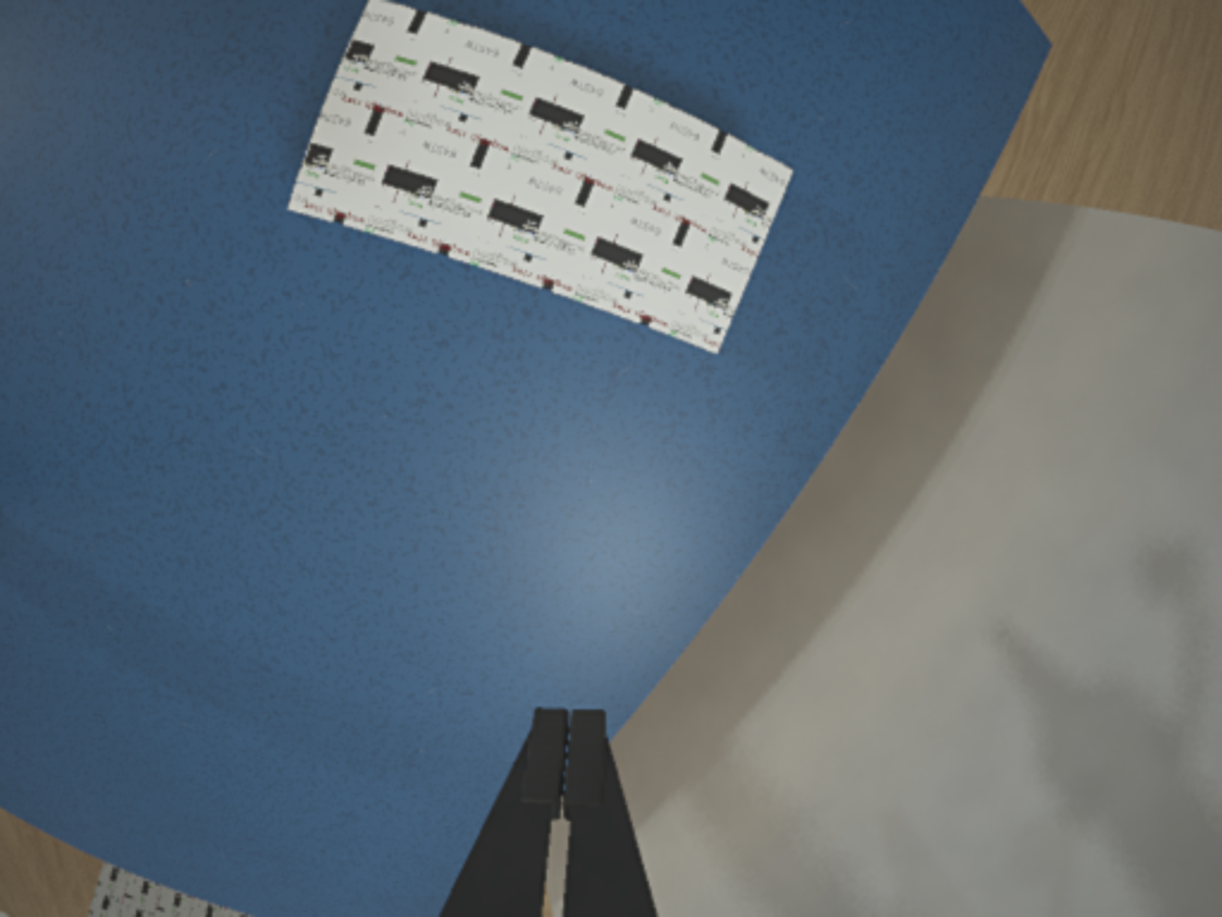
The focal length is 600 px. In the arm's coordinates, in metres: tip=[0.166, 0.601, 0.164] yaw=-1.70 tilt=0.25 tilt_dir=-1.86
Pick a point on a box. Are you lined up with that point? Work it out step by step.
Box: at (538, 173)
Going straight down, the gripper lands at: (501, 410)
Error right in the picture: about 0.018 m
Error up in the picture: about 0.131 m
Picture right, in the arm's axes = (cos(yaw), sin(yaw)) = (cos(-1.70), sin(-1.70)) = (-0.129, -0.992)
Picture up, in the arm's axes = (-sin(yaw), cos(yaw)) = (0.992, -0.129)
Move = error right * picture right + error up * picture up = 0.018 * (-0.129, -0.992) + 0.131 * (0.992, -0.129) = (0.128, -0.035) m
Goal = tip + move = (0.166, 0.601) + (0.128, -0.035) = (0.294, 0.566) m
Distance to move = sqrt(0.128^2 + (-0.035)^2) = 0.133 m
Lined up (within 0.02 m)? 0.133 >= 0.02, so no
